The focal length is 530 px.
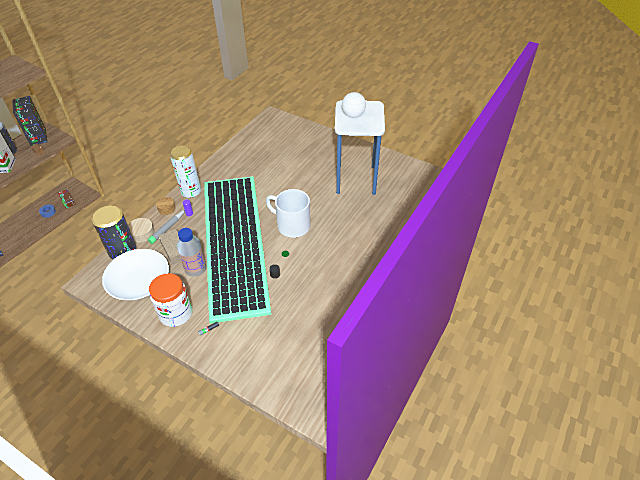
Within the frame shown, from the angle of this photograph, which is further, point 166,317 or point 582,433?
point 582,433

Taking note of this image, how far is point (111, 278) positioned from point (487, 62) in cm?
260.7

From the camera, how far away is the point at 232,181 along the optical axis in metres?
1.375

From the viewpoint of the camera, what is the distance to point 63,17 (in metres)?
3.455

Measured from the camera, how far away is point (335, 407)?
76.0cm

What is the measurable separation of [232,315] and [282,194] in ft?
1.051

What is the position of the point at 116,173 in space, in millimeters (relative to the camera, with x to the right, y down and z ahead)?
(-940, -307, 2430)

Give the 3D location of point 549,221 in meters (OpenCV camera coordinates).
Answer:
(0.963, -0.078, 2.206)

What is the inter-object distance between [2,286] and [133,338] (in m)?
0.601

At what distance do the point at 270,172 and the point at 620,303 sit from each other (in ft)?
4.596

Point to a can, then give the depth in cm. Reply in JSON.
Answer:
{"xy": [113, 231], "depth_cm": 114.8}

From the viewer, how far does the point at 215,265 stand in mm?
1189

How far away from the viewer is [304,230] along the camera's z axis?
1263mm

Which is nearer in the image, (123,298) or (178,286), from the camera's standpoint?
(178,286)

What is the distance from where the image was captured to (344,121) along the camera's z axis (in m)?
1.235

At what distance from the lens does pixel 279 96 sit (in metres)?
2.832

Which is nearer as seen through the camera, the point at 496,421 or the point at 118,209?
the point at 118,209

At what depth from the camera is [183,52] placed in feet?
10.320

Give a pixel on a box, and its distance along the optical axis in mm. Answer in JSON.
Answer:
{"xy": [170, 245], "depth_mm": 1218}
